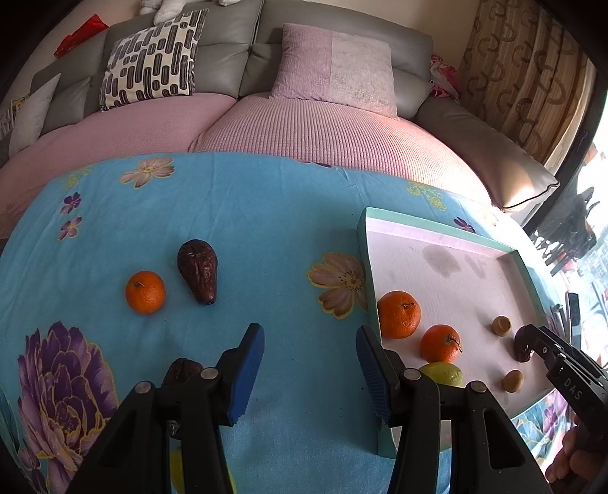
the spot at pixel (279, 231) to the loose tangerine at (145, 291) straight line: 0.141 m
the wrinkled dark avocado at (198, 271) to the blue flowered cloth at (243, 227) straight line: 0.077 m
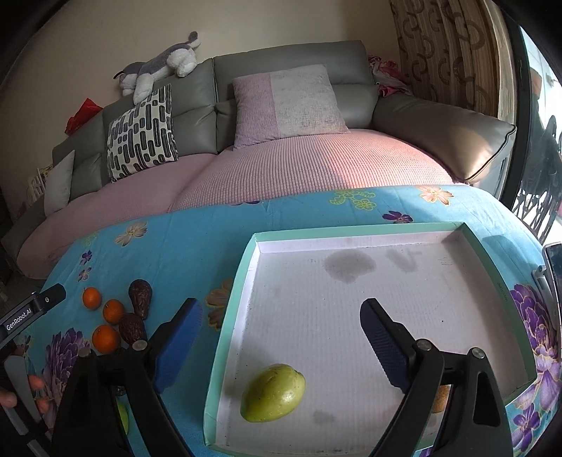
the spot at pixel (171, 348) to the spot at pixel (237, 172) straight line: 0.498 m
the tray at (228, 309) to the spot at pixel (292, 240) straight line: 0.115 m
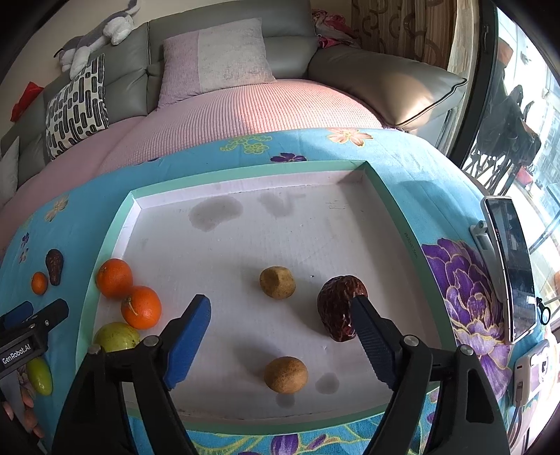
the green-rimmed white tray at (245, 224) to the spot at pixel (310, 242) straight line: 0.067 m
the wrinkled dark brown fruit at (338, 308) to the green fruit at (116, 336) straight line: 0.156 m
